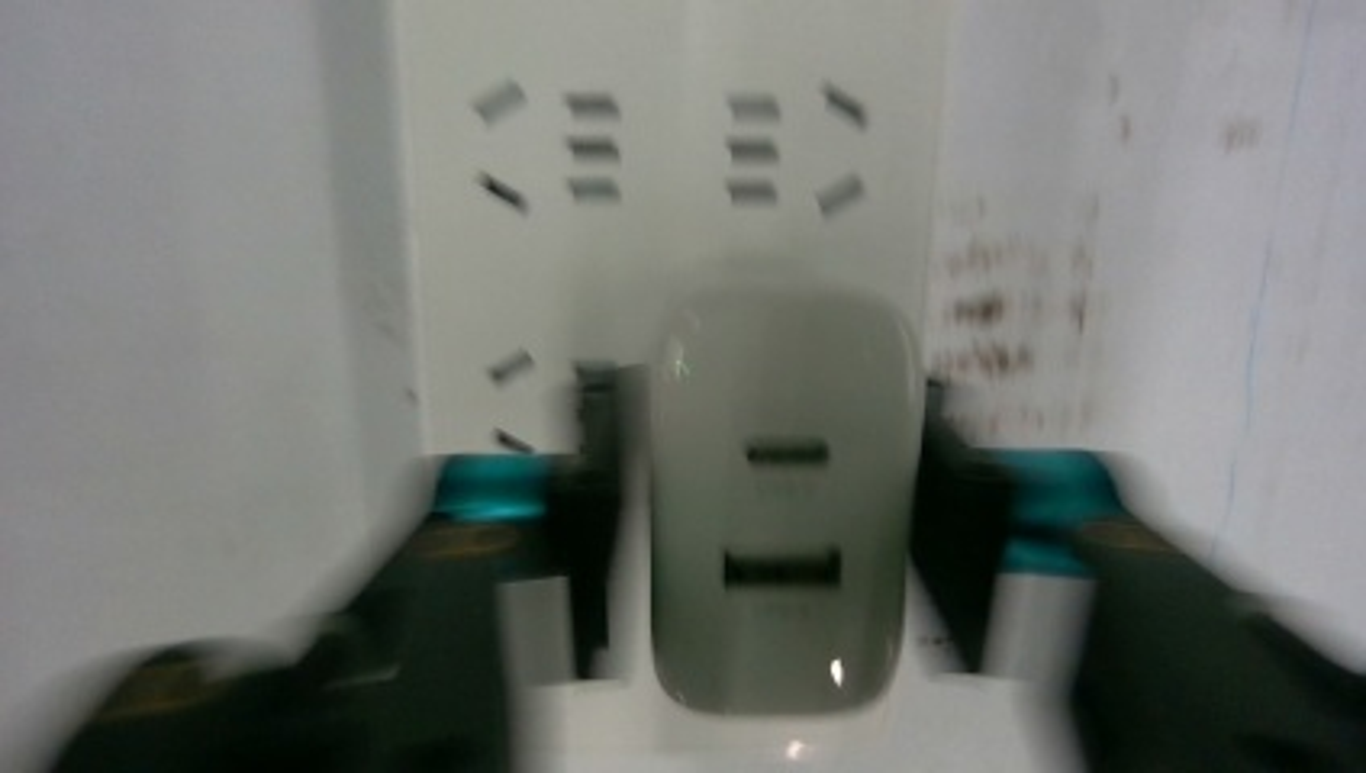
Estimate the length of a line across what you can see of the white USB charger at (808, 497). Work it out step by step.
Real span ~ 3.2 cm
Endpoints: (652, 497), (910, 497)
Apparent span = 910 - 652 = 258 px
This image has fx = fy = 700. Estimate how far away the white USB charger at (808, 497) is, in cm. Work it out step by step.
Depth = focal length * real span / apparent span = 700 * 3.2 / 258 = 8.7 cm
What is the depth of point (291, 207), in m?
0.137
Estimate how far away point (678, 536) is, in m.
0.089
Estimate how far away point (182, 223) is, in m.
0.137
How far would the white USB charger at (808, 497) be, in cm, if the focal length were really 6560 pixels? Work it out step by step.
Depth = focal length * real span / apparent span = 6560 * 3.2 / 258 = 81.4 cm
